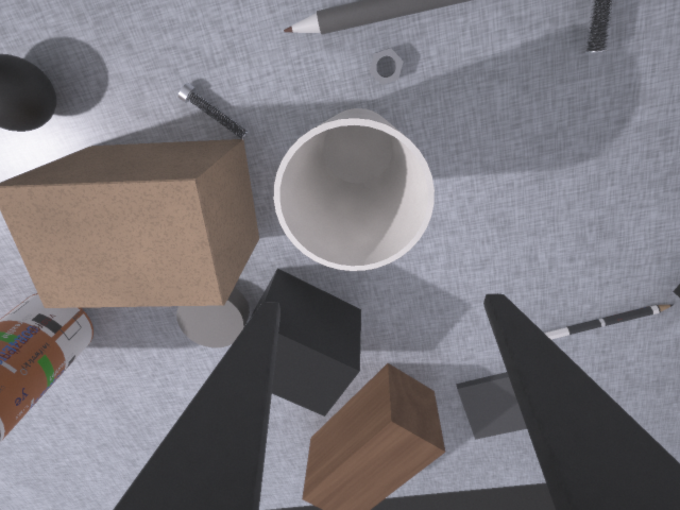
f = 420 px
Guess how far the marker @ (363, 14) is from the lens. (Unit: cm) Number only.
25.5
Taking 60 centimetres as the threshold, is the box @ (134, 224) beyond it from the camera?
No.
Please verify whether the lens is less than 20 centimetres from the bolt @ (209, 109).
No.
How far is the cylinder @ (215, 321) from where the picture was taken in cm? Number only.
36.0
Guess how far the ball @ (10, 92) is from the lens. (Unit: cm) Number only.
26.0
